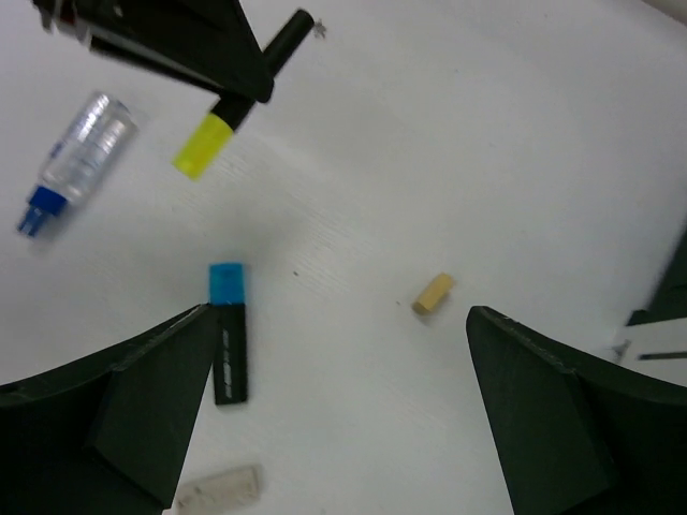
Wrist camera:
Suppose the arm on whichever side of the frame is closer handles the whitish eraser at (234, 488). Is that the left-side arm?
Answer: Yes
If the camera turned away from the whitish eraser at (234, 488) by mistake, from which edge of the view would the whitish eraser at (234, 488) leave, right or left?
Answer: Left
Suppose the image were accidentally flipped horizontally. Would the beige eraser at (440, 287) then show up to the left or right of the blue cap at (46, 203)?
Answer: Left
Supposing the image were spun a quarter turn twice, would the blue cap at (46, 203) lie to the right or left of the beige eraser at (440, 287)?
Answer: Right
